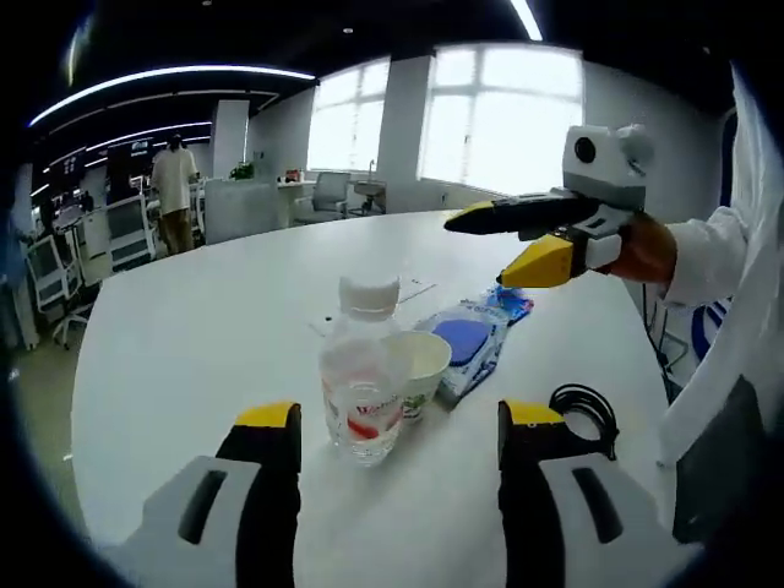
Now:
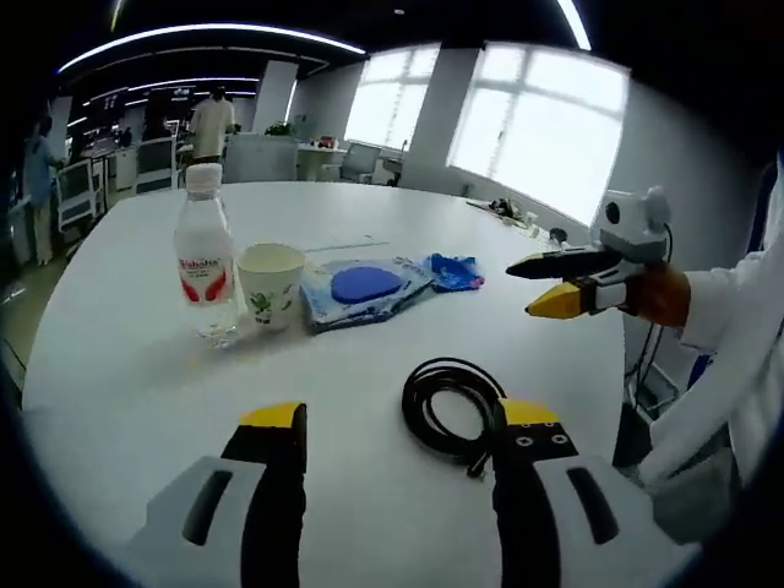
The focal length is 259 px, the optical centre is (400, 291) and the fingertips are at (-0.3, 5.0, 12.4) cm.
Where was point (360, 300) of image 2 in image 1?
[471, 358]
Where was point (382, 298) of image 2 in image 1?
[483, 349]
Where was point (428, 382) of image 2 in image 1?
[560, 411]
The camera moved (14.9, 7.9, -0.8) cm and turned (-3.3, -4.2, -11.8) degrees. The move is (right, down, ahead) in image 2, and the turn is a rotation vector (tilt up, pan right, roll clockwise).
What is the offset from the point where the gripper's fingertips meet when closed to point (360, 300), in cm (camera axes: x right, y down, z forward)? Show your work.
Same point in image 1: (471, 358)
Lens distortion: small
Corrected for the turn = (471, 358) rotated by (3.3, 4.2, 11.8) degrees = (477, 359)
Shift in x = 477 - 360 = 117 px
Pixels from centre = 477 - 400 = 77 px
Depth = (focal length * move right - pixels from centre * move ahead) / shift = (259 * 14.9 - 77 * (-0.8)) / 117 = (3859.1 - (-61.6)) / 117 = 3920.7 / 117 = 33.5 cm
Right of the camera = (x - centre x) * depth / focal length = (360 - 400) * 33.5 / 259 = -5.2 cm
Down from the camera = (y - centre y) * depth / focal length = (300 - 291) * 33.5 / 259 = 1.2 cm
Offset = (right, down, depth) - fingertips = (-5.2, 1.2, 33.5) - (-0.3, 5.0, 12.4) = (-4.9, -3.8, 21.1) cm
If I closed now, would that point be between the fingertips? no
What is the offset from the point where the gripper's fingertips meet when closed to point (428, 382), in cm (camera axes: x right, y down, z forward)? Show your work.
Same point in image 1: (560, 411)
Lens distortion: too large to triangulate
Depth ~ 24.4 cm
Right of the camera ~ 2.8 cm
Down from the camera ~ 9.1 cm
Offset = (right, down, depth) - fingertips = (2.8, 9.1, 24.4) - (-0.3, 5.0, 12.4) = (3.1, 4.1, 12.0) cm
If I closed now, would that point be between the fingertips? no
